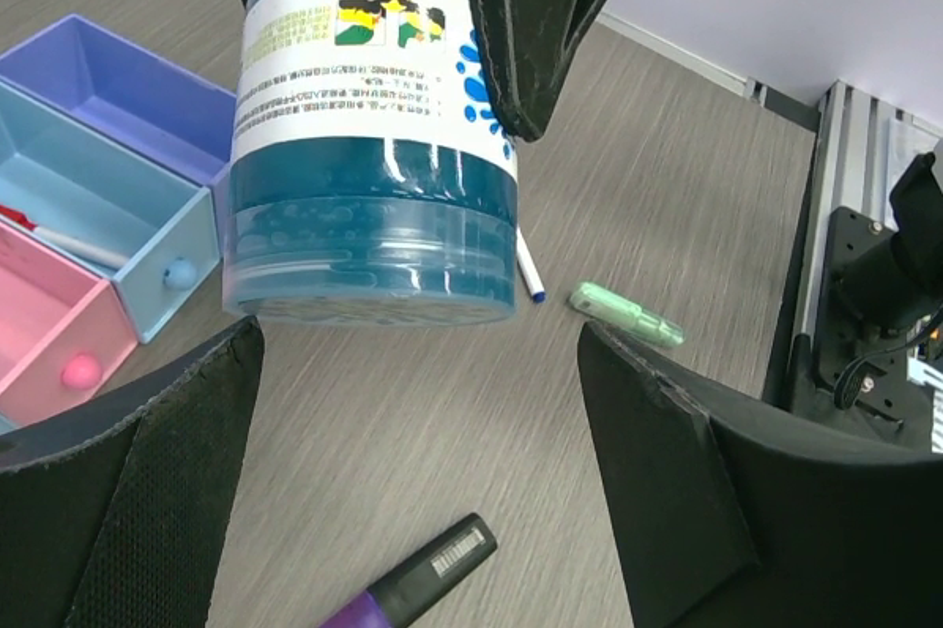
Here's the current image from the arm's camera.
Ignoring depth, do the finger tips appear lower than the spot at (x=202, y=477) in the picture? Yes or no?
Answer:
No
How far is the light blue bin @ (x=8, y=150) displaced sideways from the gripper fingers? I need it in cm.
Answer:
Left 28.6cm
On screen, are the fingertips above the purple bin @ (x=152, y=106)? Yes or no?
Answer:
No
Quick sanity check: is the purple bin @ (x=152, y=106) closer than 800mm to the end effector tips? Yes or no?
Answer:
Yes
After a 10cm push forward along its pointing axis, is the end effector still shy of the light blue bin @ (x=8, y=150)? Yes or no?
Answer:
Yes
